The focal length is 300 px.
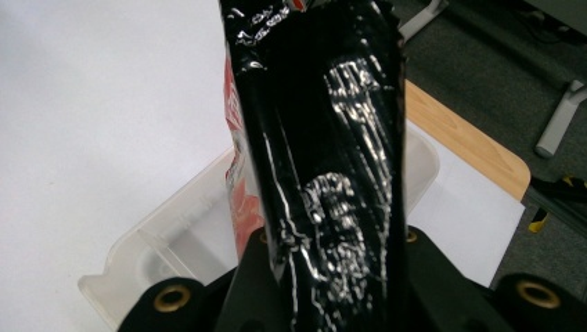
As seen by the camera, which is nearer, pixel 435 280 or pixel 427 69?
pixel 435 280

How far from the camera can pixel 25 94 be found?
1.015 ft

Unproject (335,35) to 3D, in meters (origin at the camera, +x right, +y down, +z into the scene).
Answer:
(0.009, -0.029, 0.067)

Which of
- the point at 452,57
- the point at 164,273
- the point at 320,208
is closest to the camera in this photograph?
the point at 320,208

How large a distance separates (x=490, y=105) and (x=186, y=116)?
1.41m

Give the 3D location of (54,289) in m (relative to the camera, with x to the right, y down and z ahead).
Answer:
(-0.193, 0.100, 0.241)

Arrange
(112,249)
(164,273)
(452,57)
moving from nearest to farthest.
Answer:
(112,249) → (164,273) → (452,57)

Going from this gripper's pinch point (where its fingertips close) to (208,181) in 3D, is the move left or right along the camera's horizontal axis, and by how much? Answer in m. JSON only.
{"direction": "left", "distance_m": 0.082}

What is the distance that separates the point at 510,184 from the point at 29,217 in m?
0.51

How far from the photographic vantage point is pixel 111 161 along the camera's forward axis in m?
0.29

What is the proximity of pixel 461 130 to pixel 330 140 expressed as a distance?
39.5 centimetres

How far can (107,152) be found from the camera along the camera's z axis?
0.30 meters

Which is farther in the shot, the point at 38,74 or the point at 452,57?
the point at 452,57

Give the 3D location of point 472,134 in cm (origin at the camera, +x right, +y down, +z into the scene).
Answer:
(23.6, -4.1, 39.3)

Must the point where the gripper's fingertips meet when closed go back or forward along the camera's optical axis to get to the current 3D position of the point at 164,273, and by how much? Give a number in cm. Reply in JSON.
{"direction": "forward", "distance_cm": 14.1}

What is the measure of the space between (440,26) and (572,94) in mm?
650

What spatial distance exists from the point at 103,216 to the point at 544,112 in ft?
5.59

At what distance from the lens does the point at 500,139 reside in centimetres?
124.3

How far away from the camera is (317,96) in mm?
65

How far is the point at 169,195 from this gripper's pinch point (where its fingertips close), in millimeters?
216

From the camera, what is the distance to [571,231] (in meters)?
1.14

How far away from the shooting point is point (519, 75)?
1414 millimetres

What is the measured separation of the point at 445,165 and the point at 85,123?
39.4 cm

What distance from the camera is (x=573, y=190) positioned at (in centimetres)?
116.5

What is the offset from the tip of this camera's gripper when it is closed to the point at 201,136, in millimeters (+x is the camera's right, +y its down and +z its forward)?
(-105, -38, 206)

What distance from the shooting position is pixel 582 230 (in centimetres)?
112.8

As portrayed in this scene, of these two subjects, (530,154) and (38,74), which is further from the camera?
(530,154)
